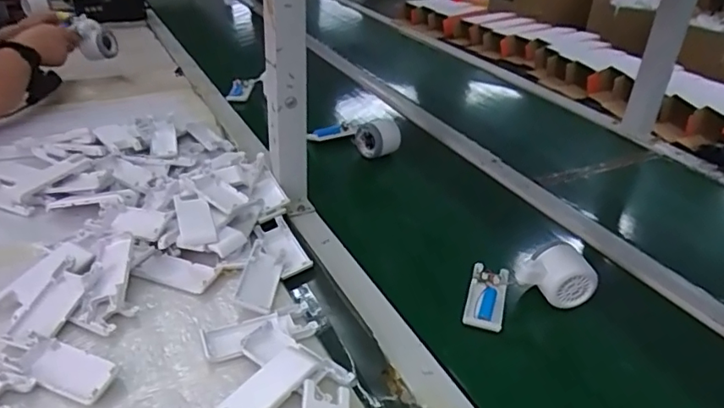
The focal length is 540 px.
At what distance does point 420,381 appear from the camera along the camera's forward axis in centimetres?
49.8

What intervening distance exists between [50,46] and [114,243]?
67.4 cm

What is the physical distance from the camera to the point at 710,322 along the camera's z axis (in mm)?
597

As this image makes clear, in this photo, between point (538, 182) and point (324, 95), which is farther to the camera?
point (324, 95)

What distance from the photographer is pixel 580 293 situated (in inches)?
23.12

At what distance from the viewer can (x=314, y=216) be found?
2.369ft

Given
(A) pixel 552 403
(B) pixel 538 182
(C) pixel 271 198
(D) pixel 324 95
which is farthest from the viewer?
(D) pixel 324 95

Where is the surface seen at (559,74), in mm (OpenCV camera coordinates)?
(463, -302, 1276)

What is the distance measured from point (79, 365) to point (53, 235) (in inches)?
8.90

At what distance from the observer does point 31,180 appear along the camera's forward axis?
708mm

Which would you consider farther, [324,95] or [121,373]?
[324,95]

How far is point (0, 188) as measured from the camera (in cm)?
71.1

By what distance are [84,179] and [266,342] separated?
0.376 metres

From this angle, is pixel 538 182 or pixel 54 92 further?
pixel 54 92

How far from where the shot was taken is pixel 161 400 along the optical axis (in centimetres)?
45.7

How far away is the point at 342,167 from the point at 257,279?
1.098ft

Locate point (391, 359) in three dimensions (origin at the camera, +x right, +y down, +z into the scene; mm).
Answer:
(28, 147, 515)

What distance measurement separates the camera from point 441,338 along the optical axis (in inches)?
21.44

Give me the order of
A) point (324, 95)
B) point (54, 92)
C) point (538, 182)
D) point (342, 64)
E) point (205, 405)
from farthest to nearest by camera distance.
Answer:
1. point (324, 95)
2. point (342, 64)
3. point (54, 92)
4. point (538, 182)
5. point (205, 405)

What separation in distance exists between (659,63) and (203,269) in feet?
2.789

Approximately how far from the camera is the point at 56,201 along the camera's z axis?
2.229 ft

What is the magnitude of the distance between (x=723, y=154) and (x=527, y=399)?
2.287 feet

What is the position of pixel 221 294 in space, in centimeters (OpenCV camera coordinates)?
(-14.5, 9.3, 56.1)
